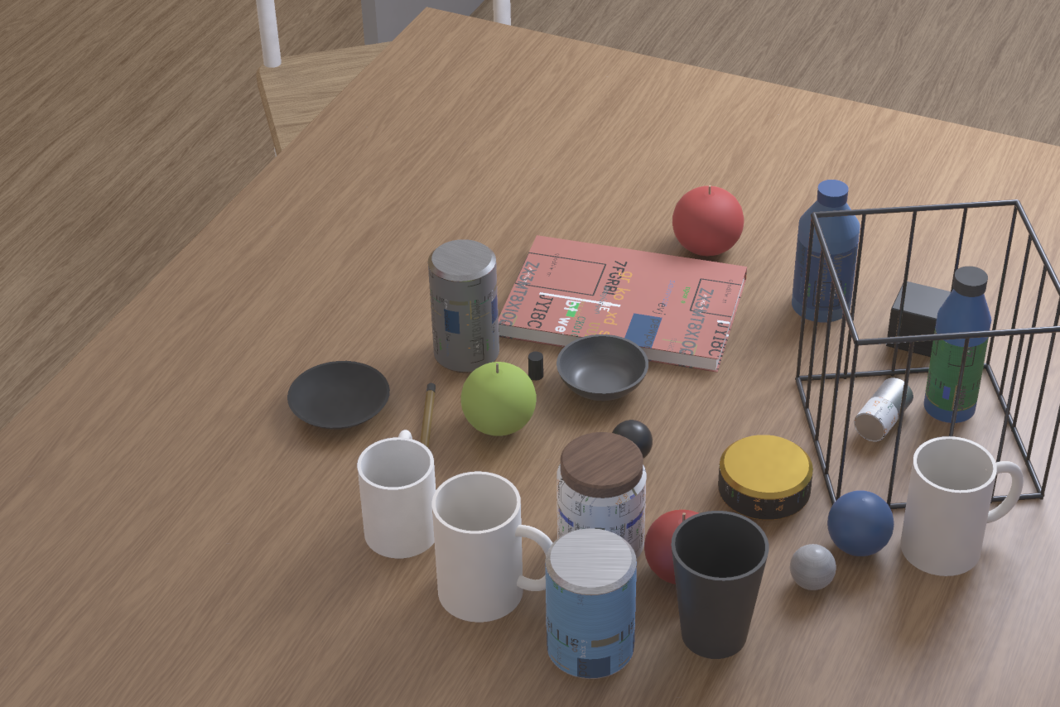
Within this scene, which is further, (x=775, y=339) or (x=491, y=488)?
(x=775, y=339)

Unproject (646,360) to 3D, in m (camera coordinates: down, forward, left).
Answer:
(0.007, 1.842, -0.114)

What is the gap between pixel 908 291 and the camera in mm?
1884

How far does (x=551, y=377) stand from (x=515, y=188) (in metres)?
0.331

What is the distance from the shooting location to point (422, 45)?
7.762 feet

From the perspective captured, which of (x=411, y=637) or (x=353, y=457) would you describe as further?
(x=353, y=457)

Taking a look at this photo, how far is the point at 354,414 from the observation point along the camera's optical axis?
1.825m

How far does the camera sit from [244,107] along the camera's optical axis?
3782 mm

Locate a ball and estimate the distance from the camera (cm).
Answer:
(860, 523), 163.5 cm

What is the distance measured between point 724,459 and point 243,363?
50.3 centimetres

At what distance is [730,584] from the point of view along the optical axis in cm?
151.1

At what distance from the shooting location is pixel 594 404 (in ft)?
6.024

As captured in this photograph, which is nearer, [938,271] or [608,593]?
[608,593]

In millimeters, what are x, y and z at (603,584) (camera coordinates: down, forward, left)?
(184, 1503, -58)

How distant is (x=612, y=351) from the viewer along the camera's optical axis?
1.875 metres

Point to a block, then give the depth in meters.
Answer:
(917, 315), 1.857 meters

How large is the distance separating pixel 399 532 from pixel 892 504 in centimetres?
44.8

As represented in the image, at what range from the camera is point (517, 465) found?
177.1 centimetres

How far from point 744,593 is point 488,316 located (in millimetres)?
443
